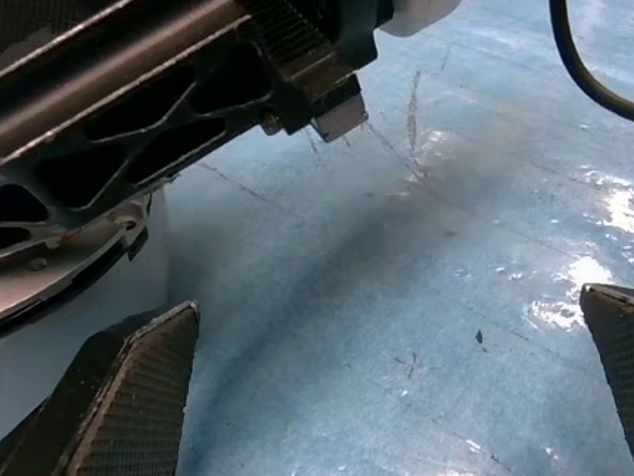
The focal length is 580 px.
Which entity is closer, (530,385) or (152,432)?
(152,432)

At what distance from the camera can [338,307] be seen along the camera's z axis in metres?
0.145

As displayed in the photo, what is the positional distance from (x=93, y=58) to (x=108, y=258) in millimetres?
45

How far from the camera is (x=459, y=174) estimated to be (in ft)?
0.600

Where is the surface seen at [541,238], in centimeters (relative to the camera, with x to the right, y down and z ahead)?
(6.4, 0.0, 16.5)

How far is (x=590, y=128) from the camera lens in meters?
0.202

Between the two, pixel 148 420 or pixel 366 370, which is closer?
pixel 148 420

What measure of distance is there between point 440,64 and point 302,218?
0.102 metres

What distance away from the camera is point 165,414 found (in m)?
0.086

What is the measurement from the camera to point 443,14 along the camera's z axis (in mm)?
105

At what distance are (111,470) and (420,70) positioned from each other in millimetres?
192

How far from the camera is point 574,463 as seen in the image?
0.390 ft

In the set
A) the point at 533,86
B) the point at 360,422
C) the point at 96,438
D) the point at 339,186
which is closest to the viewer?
the point at 96,438

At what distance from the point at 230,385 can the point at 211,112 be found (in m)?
0.070

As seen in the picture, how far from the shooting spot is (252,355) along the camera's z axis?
0.439ft

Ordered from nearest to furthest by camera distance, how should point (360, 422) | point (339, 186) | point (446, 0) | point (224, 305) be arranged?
point (446, 0), point (360, 422), point (224, 305), point (339, 186)

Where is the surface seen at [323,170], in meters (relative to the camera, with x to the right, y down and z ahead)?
(0.002, -0.021, 0.182)

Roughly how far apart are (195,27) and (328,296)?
0.087 meters

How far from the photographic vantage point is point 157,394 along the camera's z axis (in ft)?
0.270

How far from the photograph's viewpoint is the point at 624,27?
24.7cm

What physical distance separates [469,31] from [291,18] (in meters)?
0.180

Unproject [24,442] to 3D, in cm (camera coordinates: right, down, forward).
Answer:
(-3.1, 2.2, 6.3)

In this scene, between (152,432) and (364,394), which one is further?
(364,394)
